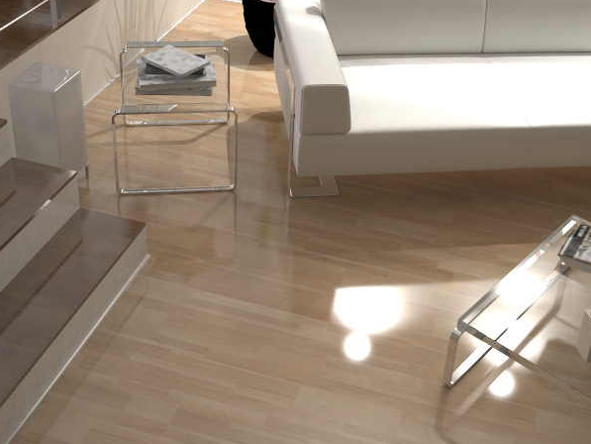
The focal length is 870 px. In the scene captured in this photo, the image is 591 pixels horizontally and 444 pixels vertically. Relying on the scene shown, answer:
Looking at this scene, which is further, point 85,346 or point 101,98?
point 101,98

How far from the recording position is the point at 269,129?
152 inches

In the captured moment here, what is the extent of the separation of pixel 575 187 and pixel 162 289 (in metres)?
1.76

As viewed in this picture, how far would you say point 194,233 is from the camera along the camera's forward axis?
326 cm

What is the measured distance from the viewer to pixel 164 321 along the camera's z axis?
2.89 metres

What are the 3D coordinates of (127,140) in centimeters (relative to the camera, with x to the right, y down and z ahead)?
(-72, -35, 375)

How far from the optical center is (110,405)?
2613 mm

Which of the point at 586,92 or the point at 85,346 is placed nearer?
the point at 85,346

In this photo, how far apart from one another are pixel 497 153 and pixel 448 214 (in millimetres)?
316

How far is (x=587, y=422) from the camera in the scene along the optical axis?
2.61 meters

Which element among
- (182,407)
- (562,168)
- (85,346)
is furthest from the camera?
(562,168)

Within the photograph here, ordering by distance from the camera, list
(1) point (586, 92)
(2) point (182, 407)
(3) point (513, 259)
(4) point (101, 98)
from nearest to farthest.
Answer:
(2) point (182, 407) → (3) point (513, 259) → (1) point (586, 92) → (4) point (101, 98)

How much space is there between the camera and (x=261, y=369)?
8.99 ft

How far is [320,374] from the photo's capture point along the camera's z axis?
2732 millimetres

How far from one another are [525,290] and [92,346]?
1.34 metres

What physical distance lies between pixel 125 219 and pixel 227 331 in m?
0.55

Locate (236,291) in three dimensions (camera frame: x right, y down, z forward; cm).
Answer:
(-20, 23, 301)

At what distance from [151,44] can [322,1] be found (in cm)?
74

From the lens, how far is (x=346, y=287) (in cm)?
305

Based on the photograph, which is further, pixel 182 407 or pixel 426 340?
pixel 426 340

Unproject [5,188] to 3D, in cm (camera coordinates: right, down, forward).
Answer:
(-95, -11, 292)

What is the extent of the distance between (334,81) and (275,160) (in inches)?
28.2

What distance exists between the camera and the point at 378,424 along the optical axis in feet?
8.49
